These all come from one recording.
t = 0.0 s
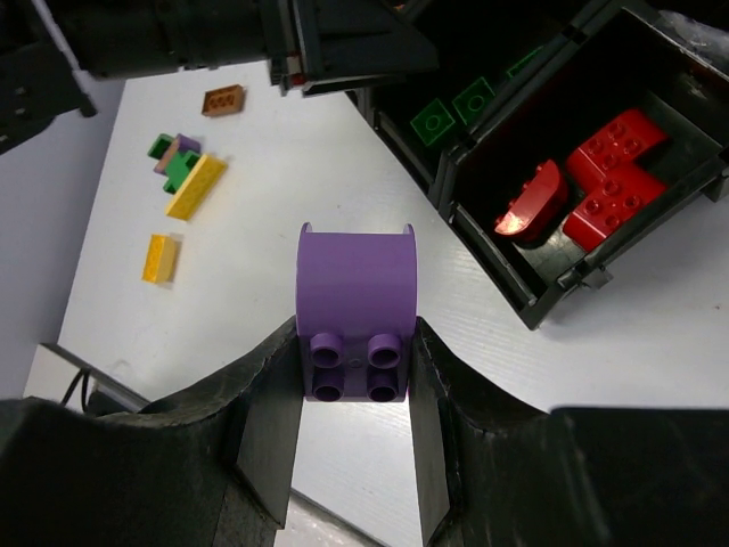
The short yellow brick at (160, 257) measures 1.5 in across.
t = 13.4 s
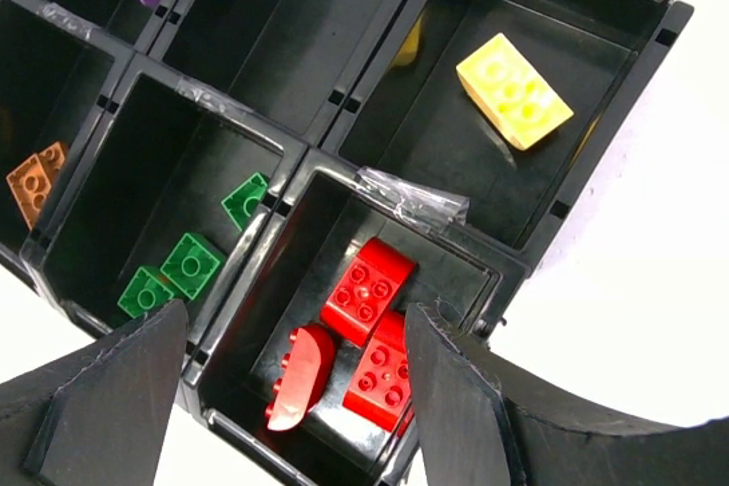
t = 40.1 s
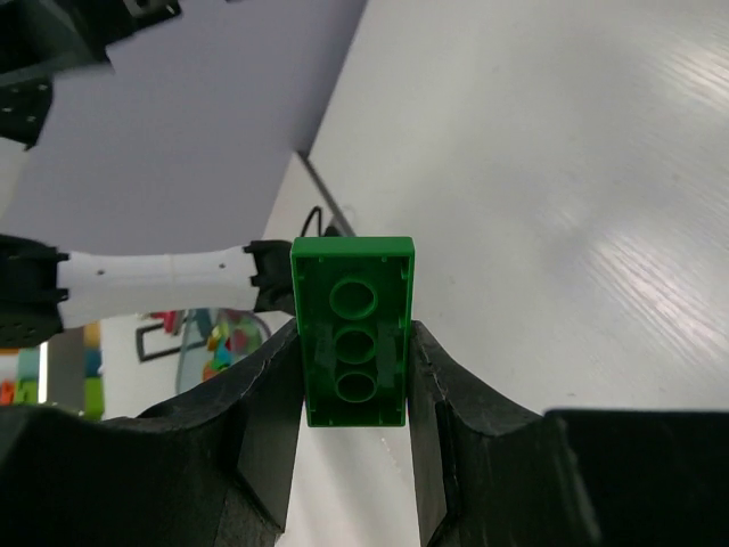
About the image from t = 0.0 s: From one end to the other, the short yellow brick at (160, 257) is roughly 2.4 in.
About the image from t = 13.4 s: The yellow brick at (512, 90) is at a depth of 11.7 in.
